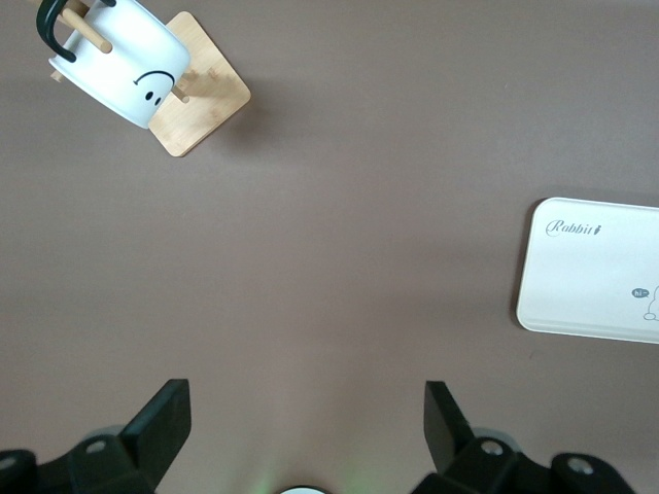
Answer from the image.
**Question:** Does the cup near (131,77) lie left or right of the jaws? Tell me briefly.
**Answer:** The cup near (131,77) is positioned to the gripper's left.

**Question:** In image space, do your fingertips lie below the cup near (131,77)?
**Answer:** Yes.

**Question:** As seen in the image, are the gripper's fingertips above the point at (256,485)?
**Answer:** Yes.

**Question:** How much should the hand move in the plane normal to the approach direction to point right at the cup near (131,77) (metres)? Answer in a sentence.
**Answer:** The gripper should go 0.17 m to the left and 0.20 m up.

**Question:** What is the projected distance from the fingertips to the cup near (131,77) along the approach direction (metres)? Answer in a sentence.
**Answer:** The remaining forward travel before the fingers are even with the cup near (131,77) is 0.20 m.

